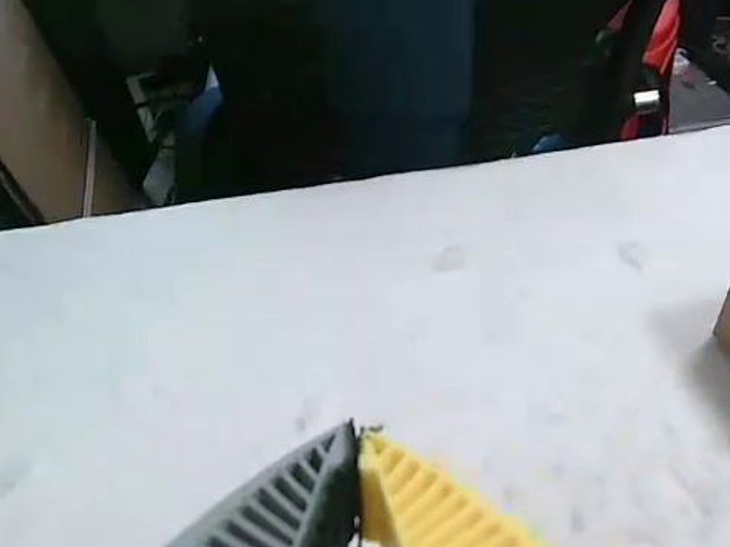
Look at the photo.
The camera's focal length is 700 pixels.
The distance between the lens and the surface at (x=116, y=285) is 45.8 cm.
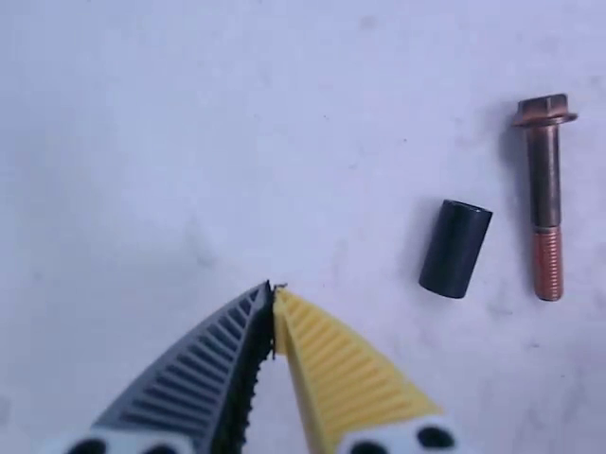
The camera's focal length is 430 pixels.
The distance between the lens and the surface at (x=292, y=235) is 18.3 cm.
